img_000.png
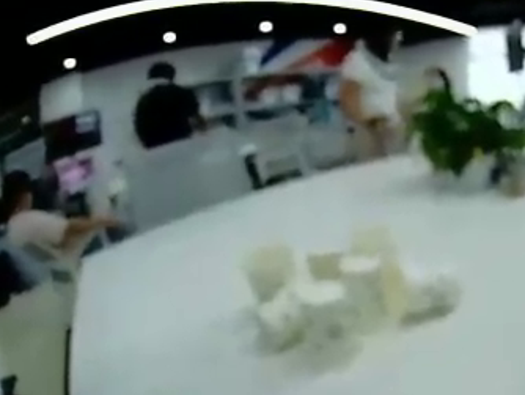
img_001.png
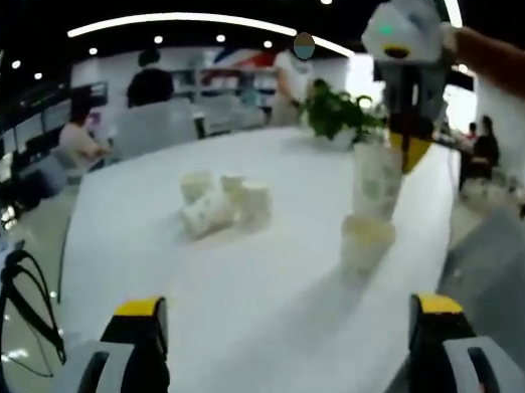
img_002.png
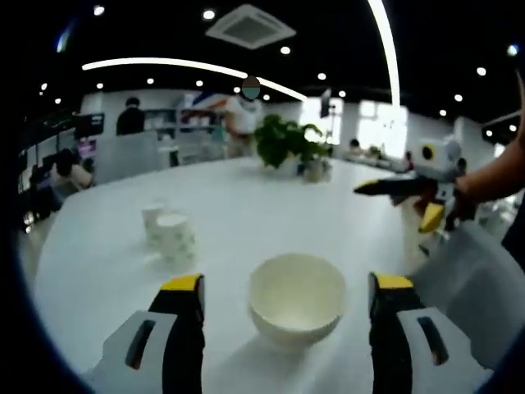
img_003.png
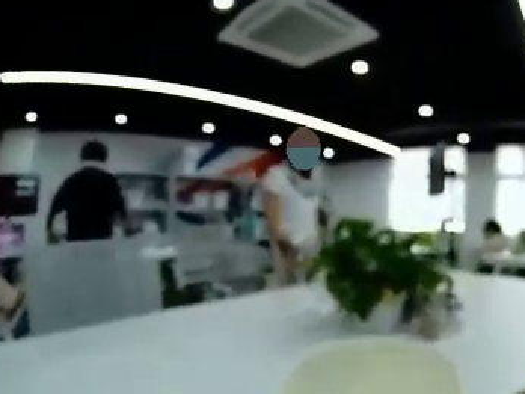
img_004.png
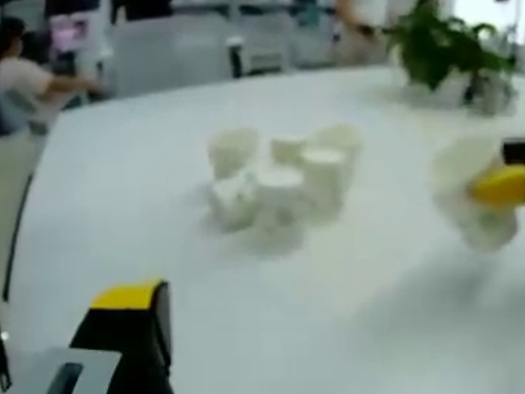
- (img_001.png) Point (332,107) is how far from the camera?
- I'd say 30.7 inches.
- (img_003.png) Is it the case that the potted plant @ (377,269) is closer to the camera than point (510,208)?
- Yep
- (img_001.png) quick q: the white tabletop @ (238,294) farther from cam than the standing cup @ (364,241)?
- Yep
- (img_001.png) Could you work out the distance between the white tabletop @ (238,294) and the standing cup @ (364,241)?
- I get 6.9 inches.
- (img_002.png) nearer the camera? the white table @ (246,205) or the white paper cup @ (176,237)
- The nearer one is the white paper cup.
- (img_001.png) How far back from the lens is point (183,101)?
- Depth: 42.6 inches.
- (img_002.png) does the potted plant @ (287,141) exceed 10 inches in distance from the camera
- Yep
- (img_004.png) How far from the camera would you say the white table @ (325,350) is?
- The depth is 9.7 inches.
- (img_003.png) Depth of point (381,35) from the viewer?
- The camera is 85.4 inches from point (381,35).
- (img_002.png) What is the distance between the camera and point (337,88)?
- The depth is 164.8 inches.
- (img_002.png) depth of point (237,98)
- I'd say 55.0 inches.
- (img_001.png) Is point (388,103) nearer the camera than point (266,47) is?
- Yep
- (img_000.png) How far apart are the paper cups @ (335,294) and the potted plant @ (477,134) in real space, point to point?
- Around 28.1 inches.
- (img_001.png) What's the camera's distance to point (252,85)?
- The depth is 203.5 inches.
